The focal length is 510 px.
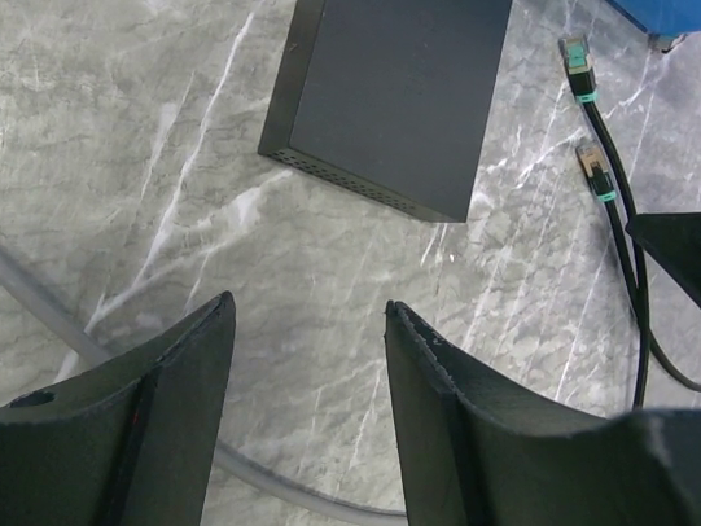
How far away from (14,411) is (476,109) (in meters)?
0.217

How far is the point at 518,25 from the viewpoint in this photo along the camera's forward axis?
0.290 metres

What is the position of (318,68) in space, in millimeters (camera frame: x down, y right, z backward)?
(-71, -12, -182)

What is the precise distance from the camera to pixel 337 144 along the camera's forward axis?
0.622 feet

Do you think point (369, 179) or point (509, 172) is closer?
point (369, 179)

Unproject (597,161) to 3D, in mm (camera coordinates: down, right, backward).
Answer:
(-70, 169, -350)

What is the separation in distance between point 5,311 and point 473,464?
150 mm

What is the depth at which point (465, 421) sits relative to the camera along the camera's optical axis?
68mm

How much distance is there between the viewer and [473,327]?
0.285 m

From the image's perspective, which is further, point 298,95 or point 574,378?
point 574,378

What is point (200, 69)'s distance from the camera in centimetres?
18.1

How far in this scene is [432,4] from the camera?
213 millimetres

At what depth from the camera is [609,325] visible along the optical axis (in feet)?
1.245

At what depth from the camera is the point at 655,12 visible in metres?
0.346

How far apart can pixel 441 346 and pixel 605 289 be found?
0.312 metres

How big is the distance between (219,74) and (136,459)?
0.149 m

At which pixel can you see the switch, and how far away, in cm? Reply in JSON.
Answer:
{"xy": [397, 78], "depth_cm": 20.5}

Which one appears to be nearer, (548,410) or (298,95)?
(548,410)
